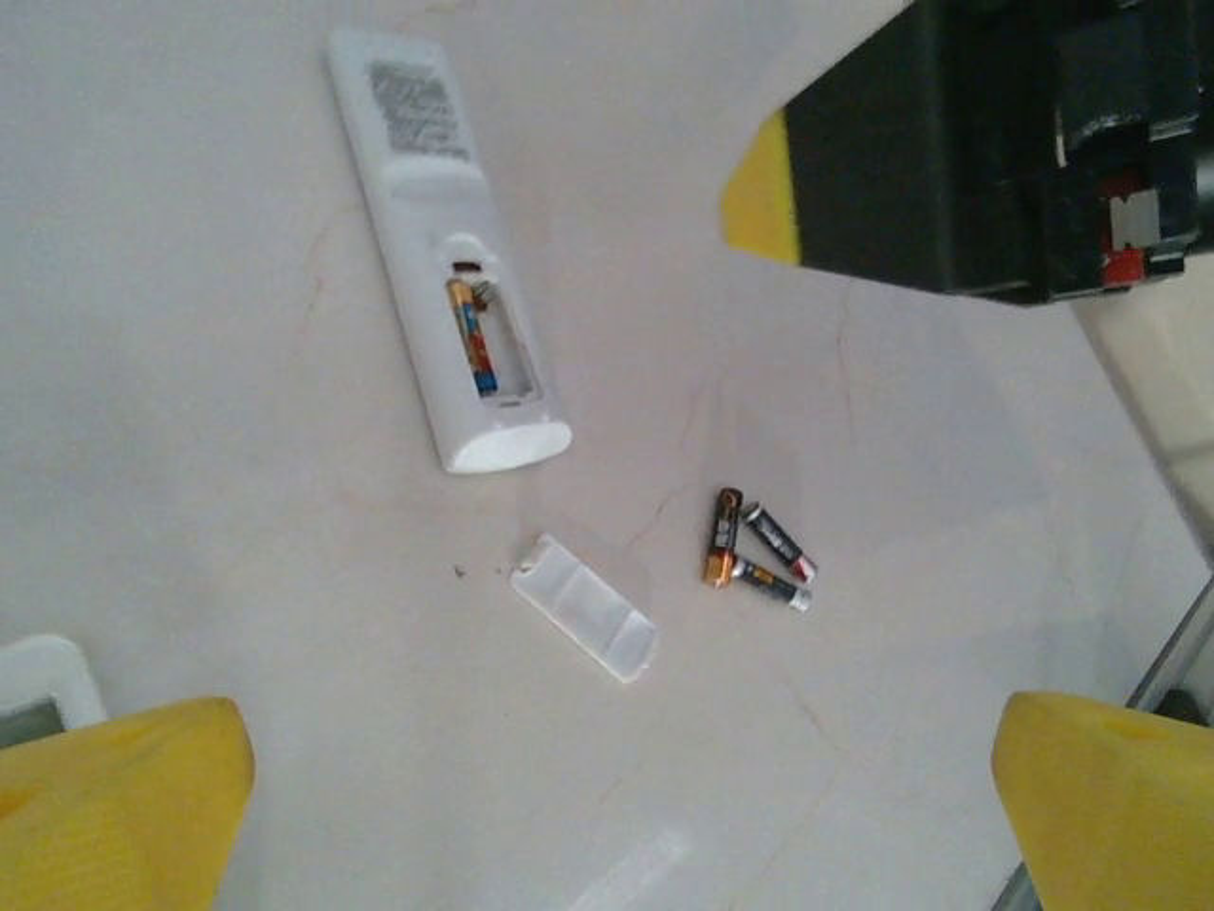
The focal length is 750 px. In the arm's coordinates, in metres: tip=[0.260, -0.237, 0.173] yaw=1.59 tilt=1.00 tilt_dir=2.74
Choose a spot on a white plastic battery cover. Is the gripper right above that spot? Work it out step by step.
White plastic battery cover: at (585, 608)
Going straight down, the gripper lands at: (335, 767)
Gap right in the image ≈ 0.081 m
Gap up in the image ≈ 0.055 m
Image right, in the arm's axes = (cos(yaw), sin(yaw)) = (cos(1.59), sin(1.59)) = (-0.019, 1.000)
Image up, in the arm's axes = (-sin(yaw), cos(yaw)) = (-1.000, -0.019)
Move = gap right × image right + gap up × image up = 0.081 × (-0.019, 1.000) + 0.055 × (-1.000, -0.019) = (-0.057, 0.080) m
New position = tip + move = (0.260, -0.237) + (-0.057, 0.080) = (0.203, -0.157) m
Length of the move = √((-0.057)² + 0.080²) = 0.098 m
Lined up (within 0.02 m)? 0.098 ≥ 0.02, so no
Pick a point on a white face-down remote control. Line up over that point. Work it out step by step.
White face-down remote control: at (444, 247)
Going straight down, the gripper lands at: (335, 767)
Gap right in the image ≈ 0.009 m
Gap up in the image ≈ 0.175 m
Image right, in the arm's axes = (cos(yaw), sin(yaw)) = (cos(1.59), sin(1.59)) = (-0.019, 1.000)
Image up, in the arm's axes = (-sin(yaw), cos(yaw)) = (-1.000, -0.019)
Move = gap right × image right + gap up × image up = 0.009 × (-0.019, 1.000) + 0.175 × (-1.000, -0.019) = (-0.175, 0.006) m
New position = tip + move = (0.260, -0.237) + (-0.175, 0.006) = (0.085, -0.231) m
Length of the move = √((-0.175)² + 0.006²) = 0.175 m
Already lined up (within 0.02 m)? 0.175 ≥ 0.02, so no
